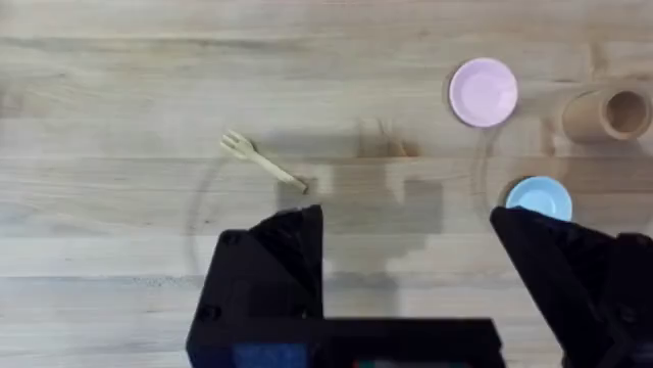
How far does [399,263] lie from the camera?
1.456 ft

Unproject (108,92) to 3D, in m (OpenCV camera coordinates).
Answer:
(-0.246, -0.109, 0.425)

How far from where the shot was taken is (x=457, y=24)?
1.434 ft

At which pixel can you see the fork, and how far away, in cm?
(262, 161), 43.4 cm

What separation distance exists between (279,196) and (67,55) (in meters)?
0.29

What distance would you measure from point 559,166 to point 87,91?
0.56 m

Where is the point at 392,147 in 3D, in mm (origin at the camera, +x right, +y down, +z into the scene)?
(81, -47, 438)

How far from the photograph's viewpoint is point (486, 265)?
1.467 feet

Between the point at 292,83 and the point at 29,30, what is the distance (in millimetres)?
303

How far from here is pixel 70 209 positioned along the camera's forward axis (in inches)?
16.86

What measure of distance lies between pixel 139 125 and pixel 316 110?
205 millimetres

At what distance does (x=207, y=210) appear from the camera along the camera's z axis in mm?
433

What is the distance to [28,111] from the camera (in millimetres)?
423

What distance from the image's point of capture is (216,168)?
43.2 centimetres

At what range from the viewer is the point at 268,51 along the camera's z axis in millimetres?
430
